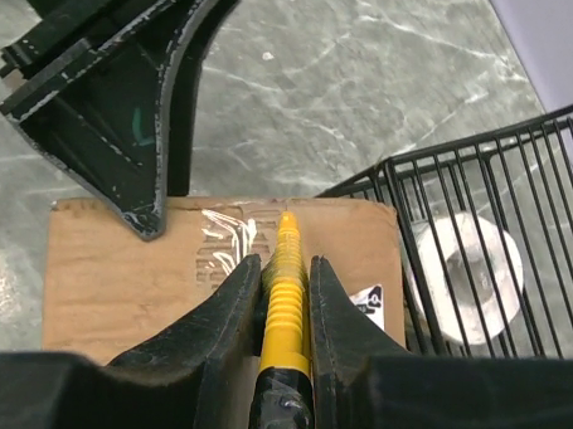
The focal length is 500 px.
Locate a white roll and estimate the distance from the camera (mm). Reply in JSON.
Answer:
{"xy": [469, 273], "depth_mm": 371}

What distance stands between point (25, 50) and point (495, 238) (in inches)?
13.25

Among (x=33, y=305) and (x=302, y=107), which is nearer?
(x=33, y=305)

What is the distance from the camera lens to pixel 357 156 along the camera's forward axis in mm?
486

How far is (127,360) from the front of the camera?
2.96 inches

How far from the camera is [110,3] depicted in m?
0.196

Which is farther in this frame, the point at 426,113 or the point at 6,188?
the point at 426,113

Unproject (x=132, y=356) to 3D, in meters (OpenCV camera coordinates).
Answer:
(-0.024, 0.022, 0.078)

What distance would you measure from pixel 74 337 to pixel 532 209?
47.0 cm

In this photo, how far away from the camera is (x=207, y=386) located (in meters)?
0.063

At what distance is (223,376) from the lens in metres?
0.072

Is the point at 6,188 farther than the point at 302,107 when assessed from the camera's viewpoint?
No

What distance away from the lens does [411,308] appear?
13.92 inches

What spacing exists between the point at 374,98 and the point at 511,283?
22.5cm

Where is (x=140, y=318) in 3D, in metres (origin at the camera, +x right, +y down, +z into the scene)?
(-0.071, 0.051, 0.244)

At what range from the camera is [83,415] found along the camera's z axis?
0.037 metres

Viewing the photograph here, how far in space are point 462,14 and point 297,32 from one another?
7.64 inches

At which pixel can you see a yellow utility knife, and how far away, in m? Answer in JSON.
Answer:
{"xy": [283, 287], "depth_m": 0.124}

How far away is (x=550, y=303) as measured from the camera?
51.6cm
